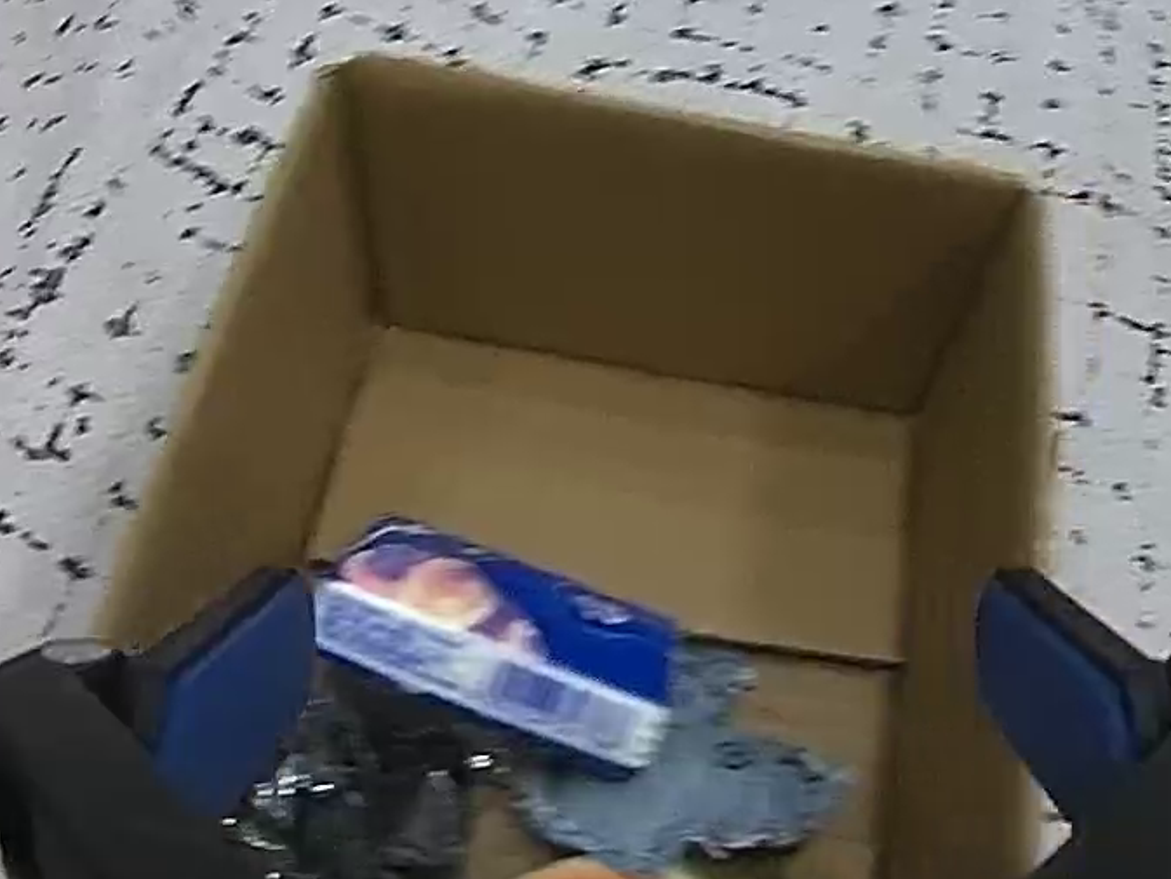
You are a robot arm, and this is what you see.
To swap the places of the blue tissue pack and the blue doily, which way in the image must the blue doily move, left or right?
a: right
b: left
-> b
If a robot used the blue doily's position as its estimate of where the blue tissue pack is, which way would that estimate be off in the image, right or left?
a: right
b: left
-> a
